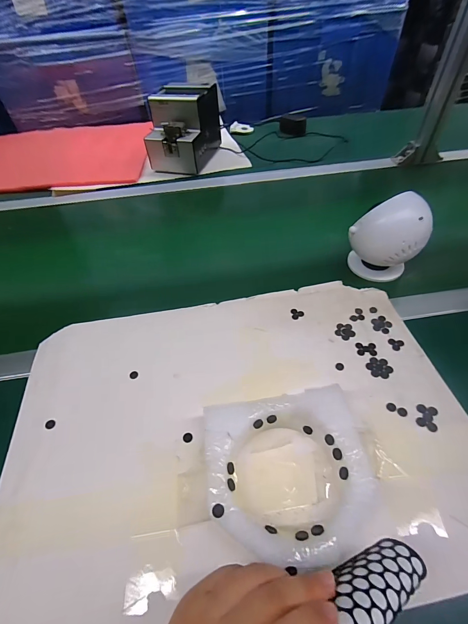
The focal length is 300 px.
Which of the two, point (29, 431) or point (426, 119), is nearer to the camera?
point (29, 431)

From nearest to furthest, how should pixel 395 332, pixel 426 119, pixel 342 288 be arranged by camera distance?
pixel 395 332, pixel 342 288, pixel 426 119

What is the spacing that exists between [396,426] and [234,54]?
1.070 m

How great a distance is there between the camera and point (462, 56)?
0.586m

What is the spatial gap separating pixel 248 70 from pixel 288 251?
1.973ft

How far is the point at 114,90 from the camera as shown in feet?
3.095

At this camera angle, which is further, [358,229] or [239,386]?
[358,229]

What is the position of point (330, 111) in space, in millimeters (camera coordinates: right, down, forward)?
(340, -705, 1065)

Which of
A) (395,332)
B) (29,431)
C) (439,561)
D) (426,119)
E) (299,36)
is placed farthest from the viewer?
(299,36)

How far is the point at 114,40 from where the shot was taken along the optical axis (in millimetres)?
853

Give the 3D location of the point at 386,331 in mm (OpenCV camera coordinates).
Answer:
(204, 27, 406)

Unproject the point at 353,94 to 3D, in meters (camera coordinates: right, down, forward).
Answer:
(0.409, -0.745, 1.036)

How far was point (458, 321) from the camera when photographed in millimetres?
550

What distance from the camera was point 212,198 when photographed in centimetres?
118.7

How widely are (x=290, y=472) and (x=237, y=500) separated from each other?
0.059 m

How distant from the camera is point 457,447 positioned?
310 millimetres

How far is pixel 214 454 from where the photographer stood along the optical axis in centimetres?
28.0

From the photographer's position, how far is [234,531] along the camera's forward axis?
9.63 inches

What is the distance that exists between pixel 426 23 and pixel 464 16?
691 millimetres

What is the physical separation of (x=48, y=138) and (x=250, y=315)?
0.955 m

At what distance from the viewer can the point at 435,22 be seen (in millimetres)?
1003

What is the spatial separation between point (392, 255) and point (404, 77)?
118.4cm

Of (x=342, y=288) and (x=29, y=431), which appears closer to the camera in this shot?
(x=29, y=431)
